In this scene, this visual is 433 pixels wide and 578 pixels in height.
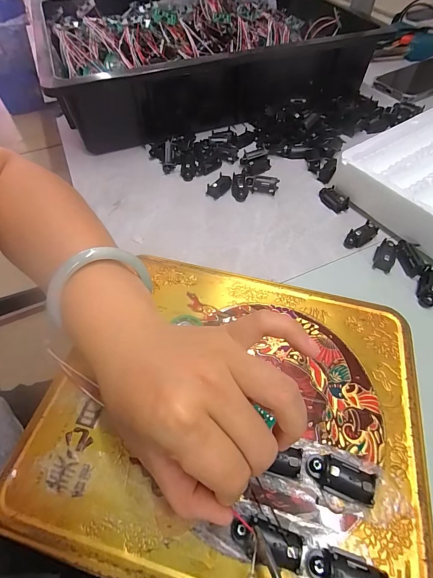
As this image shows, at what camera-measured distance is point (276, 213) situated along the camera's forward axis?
323 mm

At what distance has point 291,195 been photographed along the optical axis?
0.338 m

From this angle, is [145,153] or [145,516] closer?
[145,516]

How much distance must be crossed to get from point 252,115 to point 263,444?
1.300ft

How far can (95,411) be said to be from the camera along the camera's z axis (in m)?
0.207

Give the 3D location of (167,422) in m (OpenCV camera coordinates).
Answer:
(-0.020, 0.053, 0.131)

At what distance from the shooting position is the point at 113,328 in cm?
18.3

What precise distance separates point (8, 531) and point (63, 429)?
0.050 meters

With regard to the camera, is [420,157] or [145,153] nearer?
[420,157]

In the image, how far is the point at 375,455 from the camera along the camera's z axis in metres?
0.190

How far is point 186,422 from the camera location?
0.426 ft

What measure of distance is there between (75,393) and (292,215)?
25.0 centimetres

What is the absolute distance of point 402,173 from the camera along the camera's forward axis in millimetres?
310

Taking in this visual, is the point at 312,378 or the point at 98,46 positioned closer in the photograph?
the point at 312,378

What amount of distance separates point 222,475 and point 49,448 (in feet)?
0.397

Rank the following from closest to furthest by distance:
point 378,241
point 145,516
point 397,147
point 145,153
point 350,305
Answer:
1. point 145,516
2. point 350,305
3. point 378,241
4. point 397,147
5. point 145,153

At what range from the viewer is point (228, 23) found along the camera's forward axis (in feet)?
1.472

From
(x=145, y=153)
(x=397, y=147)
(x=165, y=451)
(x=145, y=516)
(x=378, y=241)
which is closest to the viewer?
(x=165, y=451)

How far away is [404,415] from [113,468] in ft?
0.597

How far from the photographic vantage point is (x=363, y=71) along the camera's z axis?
0.428m

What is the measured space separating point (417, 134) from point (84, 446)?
1.445ft

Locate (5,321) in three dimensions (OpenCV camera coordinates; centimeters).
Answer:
(-54.5, 8.0, 83.2)

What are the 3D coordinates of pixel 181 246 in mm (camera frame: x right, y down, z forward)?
(-34, -43, 302)
